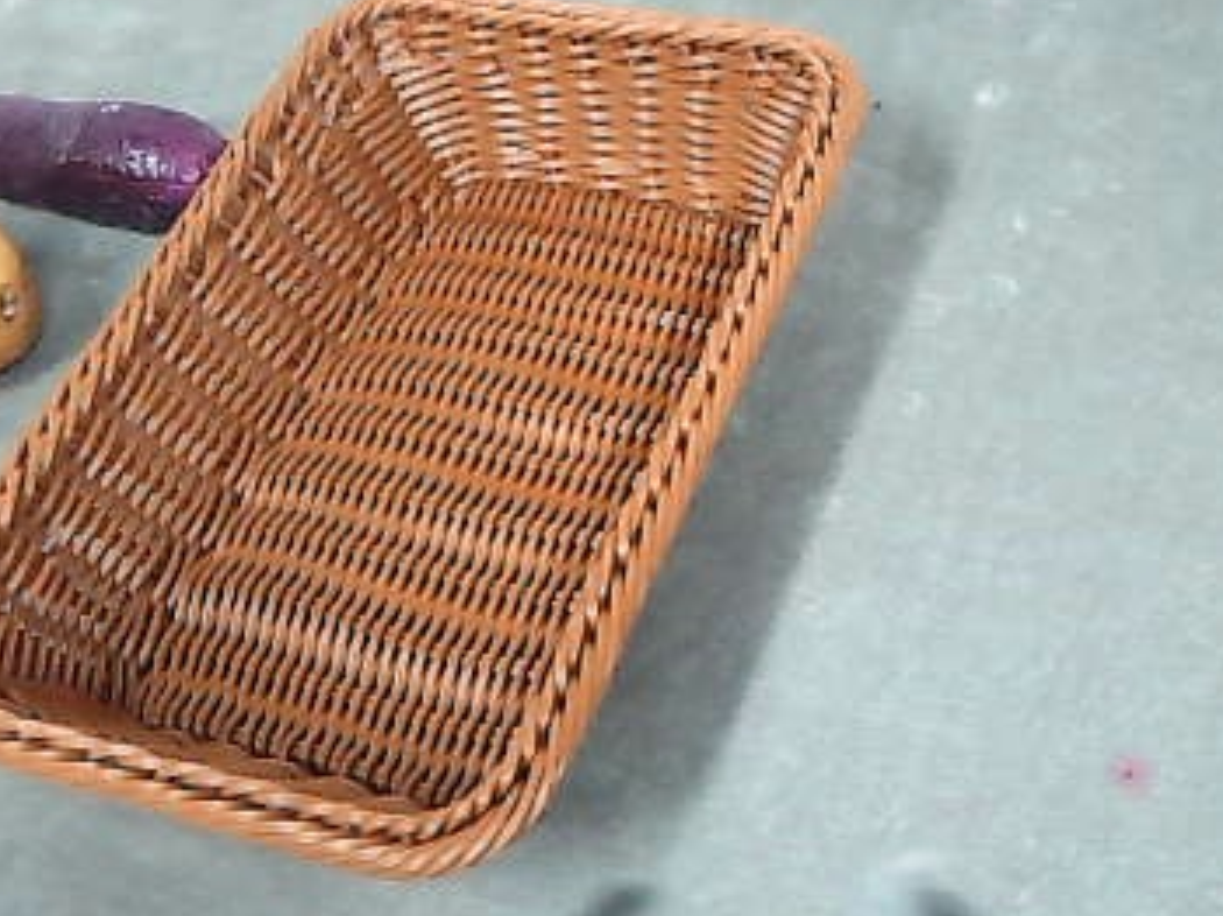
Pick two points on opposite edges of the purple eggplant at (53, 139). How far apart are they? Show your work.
Real size ≈ 3.6 cm
Edge pixels: (42, 207), (60, 103)
Apparent size = √((60 - 42)² + (207 - 103)²) = 106 px
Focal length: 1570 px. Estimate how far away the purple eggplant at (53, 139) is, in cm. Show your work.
Depth = focal length × real size / apparent size = 1570 × 3.6 / 106 = 53.3 cm
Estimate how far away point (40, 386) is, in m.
0.533
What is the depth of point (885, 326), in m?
0.501
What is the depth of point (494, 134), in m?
0.535
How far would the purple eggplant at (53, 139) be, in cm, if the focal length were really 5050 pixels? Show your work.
Depth = focal length × real size / apparent size = 5050 × 3.6 / 106 = 171.5 cm
